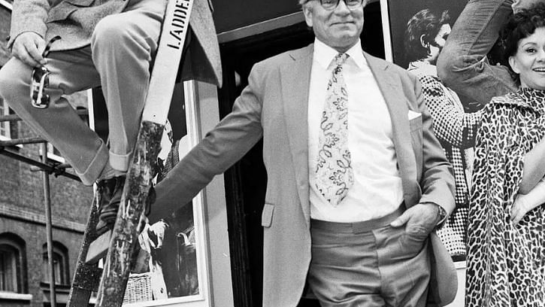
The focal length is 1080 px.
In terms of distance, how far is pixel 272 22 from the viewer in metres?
8.43

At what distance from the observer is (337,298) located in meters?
3.43

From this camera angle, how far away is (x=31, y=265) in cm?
2813

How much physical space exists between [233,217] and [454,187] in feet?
18.1

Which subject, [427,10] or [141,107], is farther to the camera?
[427,10]

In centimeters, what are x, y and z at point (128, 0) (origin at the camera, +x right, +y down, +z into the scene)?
(-46, -49, 345)

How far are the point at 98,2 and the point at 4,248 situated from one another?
2471 centimetres

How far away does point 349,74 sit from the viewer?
3688 mm

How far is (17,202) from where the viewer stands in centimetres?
2696

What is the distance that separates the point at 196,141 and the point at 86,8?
532cm

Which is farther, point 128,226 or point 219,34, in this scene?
point 219,34

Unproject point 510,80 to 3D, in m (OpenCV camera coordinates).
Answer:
(0.88, -0.27, 3.97)

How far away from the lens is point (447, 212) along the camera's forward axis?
3.51 meters

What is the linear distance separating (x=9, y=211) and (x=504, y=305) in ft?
79.0

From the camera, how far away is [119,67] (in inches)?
126

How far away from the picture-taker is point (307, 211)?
11.4 ft

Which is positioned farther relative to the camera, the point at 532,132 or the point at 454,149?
the point at 454,149

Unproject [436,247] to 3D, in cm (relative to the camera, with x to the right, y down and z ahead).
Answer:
(54, 31, 354)

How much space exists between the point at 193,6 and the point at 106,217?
2.37ft

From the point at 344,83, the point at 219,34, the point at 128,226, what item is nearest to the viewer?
the point at 128,226

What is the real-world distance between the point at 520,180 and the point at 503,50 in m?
0.53

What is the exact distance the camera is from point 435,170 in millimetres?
3641

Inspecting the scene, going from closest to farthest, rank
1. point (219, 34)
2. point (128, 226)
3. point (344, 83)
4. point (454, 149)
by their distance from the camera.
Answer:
1. point (128, 226)
2. point (344, 83)
3. point (454, 149)
4. point (219, 34)
